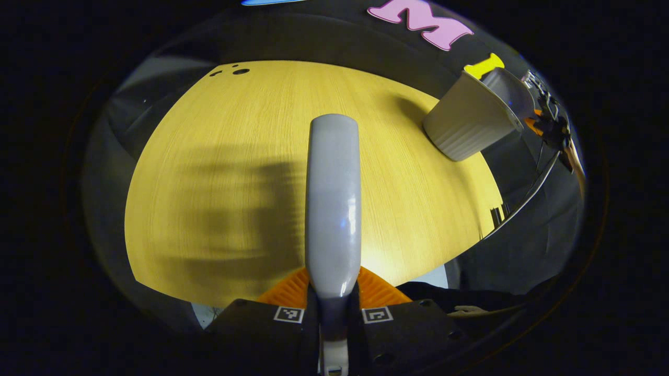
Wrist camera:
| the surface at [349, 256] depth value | 3.5 inches. |
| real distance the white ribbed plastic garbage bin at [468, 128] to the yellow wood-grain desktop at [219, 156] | 17.7 inches. |
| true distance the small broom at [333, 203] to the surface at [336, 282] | 2.1 inches. |
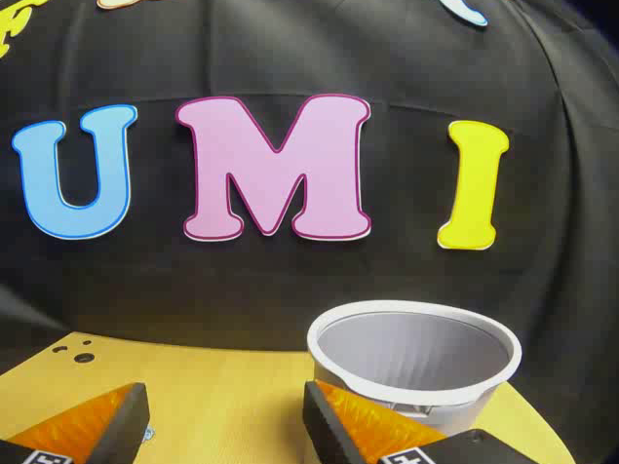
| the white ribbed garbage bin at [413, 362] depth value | 14.1 inches. |
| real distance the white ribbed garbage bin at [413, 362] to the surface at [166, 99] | 25.6 inches. |
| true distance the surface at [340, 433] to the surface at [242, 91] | 23.7 inches. |
